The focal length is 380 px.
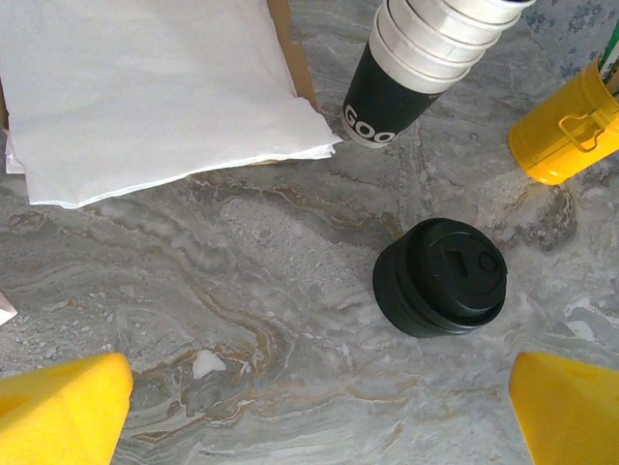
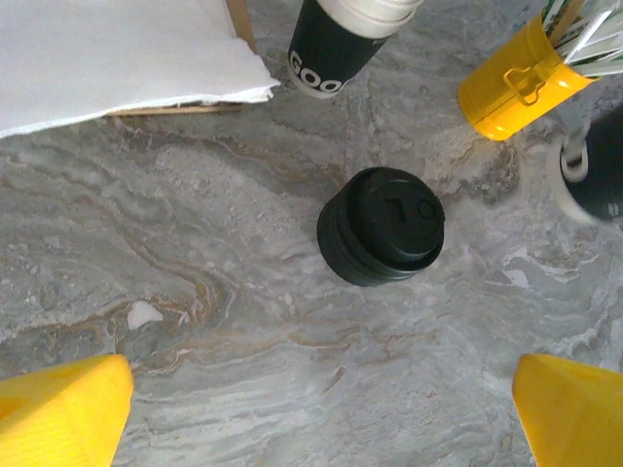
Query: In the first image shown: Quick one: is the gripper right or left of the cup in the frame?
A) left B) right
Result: A
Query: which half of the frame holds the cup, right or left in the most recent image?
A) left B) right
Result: B
